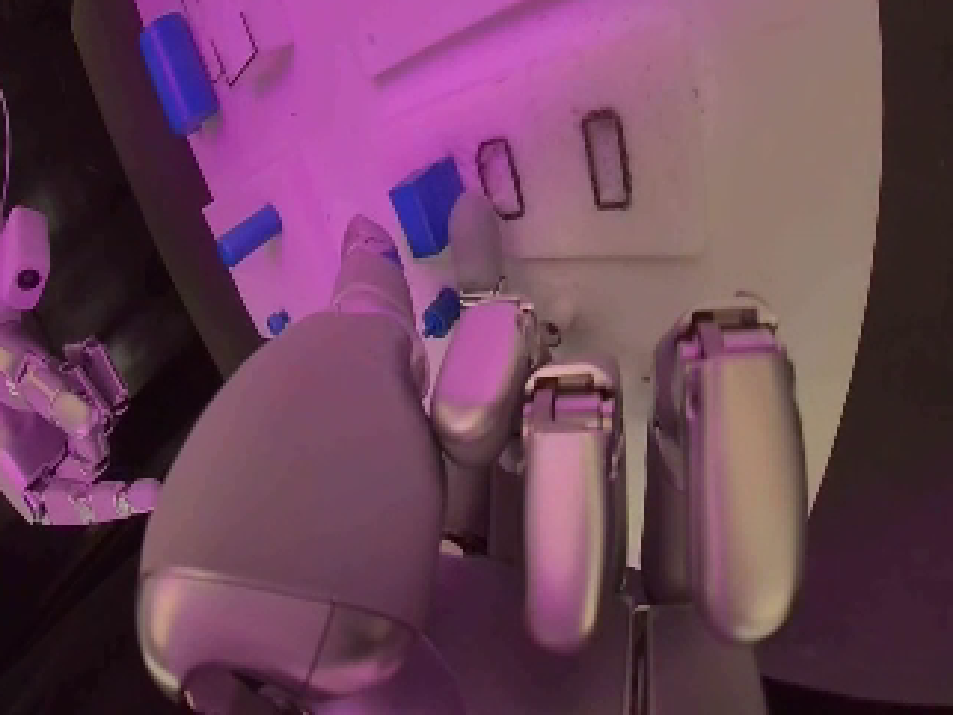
Is the blue block at (426, 200) small enough across to fit a 0.75 cm opening? Write 1 for yes and 0 for no.
0
